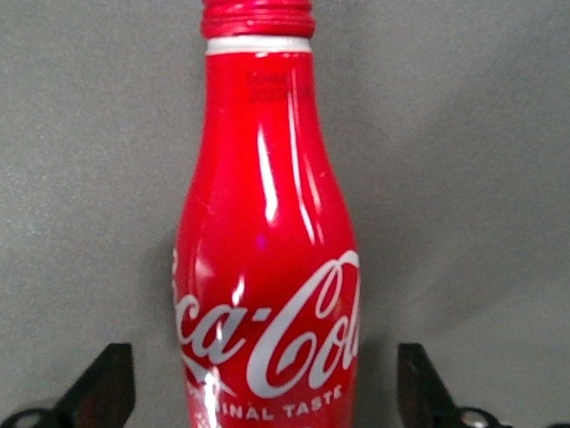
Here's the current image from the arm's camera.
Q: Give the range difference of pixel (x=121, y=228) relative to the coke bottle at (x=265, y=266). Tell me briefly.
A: Close to 0.05 m.
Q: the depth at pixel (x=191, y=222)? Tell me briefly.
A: Depth: 0.12 m.
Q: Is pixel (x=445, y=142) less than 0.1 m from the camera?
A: no
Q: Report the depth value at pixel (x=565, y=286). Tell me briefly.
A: 0.17 m, roughly.
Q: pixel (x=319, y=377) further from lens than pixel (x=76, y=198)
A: no
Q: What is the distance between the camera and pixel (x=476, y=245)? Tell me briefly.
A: Around 0.16 m.
